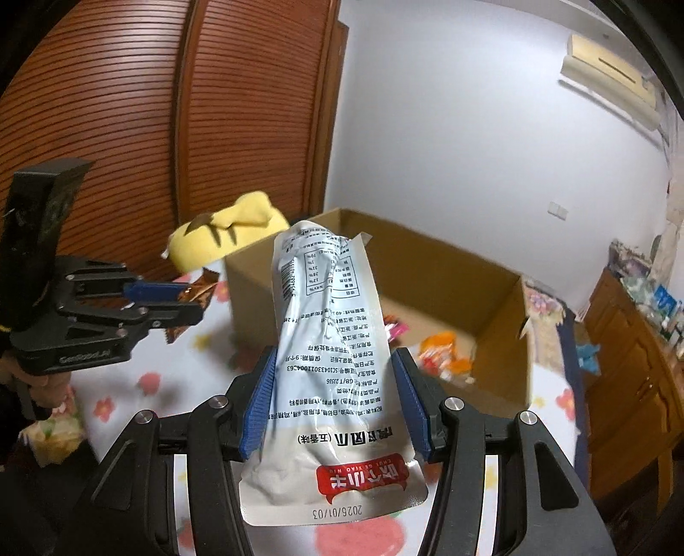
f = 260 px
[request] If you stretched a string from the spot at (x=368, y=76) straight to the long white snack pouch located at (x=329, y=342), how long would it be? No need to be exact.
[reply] About 232 centimeters
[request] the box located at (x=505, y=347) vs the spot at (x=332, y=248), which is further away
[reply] The box located at (x=505, y=347)
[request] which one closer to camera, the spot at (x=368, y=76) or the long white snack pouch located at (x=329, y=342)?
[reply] The long white snack pouch located at (x=329, y=342)
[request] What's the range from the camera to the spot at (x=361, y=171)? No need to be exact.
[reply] About 210 centimeters
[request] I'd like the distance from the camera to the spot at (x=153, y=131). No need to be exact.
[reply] About 57 centimeters
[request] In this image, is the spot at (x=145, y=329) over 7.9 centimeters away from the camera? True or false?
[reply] True
